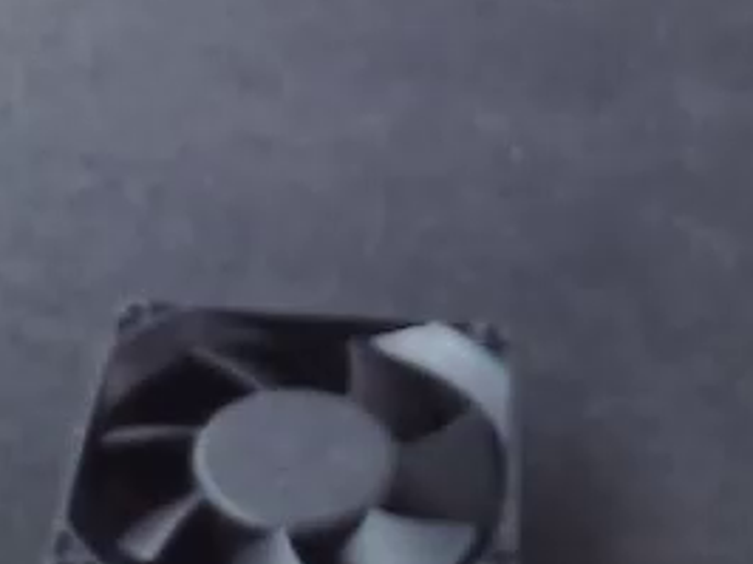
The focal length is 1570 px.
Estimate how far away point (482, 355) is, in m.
0.354
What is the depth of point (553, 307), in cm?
41.7
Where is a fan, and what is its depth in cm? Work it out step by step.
Location: (290, 480)
Opposite edges: (68, 489), (512, 500)
Apparent span = √((512 − 68)² + (500 − 489)²) = 444 px
Real span ≈ 9.2 cm
Depth = focal length × real span / apparent span = 1570 × 9.2 / 444 = 32.5 cm
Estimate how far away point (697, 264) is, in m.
0.433
